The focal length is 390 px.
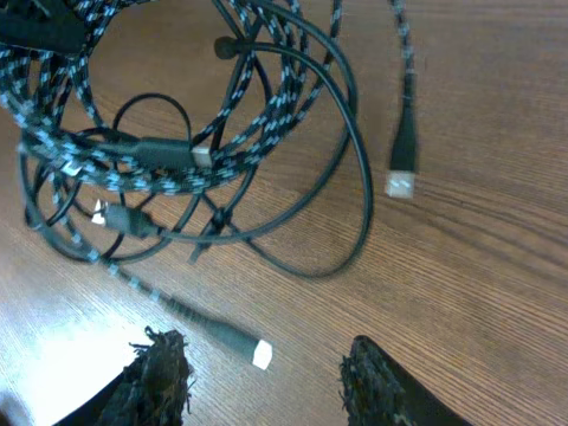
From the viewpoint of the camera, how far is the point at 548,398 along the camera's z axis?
7.67 inches

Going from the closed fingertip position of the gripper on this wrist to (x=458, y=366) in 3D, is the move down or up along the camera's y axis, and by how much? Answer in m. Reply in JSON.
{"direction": "down", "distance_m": 0.050}

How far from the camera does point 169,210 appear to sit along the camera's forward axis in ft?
1.17

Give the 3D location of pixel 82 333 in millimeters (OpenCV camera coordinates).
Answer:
(-188, 112, 349)

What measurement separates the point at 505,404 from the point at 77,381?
327 mm

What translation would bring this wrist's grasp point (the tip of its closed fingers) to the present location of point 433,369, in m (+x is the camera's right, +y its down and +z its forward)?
(0.089, 0.054, 0.126)

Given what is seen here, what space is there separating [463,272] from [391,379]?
0.605 feet

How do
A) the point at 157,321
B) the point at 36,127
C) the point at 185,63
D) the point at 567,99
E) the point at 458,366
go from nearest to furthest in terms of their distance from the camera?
the point at 36,127
the point at 458,366
the point at 567,99
the point at 157,321
the point at 185,63

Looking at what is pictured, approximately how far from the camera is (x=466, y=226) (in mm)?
241

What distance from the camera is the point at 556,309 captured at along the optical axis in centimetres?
20.7

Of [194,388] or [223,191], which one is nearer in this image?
[194,388]

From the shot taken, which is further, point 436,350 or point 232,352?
point 232,352

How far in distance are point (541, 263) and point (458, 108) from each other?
11.7 cm

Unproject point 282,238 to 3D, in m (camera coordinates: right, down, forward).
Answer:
(-0.002, 0.019, 0.294)

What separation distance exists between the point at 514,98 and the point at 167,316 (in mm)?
301

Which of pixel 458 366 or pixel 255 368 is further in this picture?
pixel 255 368

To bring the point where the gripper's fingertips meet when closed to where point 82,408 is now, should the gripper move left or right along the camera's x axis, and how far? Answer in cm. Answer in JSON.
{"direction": "left", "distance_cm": 2.7}

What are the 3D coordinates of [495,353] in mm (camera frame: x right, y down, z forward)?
(114, 76, 211)

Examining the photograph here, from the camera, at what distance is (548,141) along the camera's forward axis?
239mm

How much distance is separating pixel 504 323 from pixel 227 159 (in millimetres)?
175

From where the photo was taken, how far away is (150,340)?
31.2 cm

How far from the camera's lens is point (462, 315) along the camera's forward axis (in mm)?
224

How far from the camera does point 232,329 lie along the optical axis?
0.28m

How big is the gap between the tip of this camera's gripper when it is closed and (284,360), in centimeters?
17.6

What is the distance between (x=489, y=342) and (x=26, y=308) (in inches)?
16.92

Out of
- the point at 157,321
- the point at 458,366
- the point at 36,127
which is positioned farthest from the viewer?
the point at 157,321

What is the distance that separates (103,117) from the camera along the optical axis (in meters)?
0.46
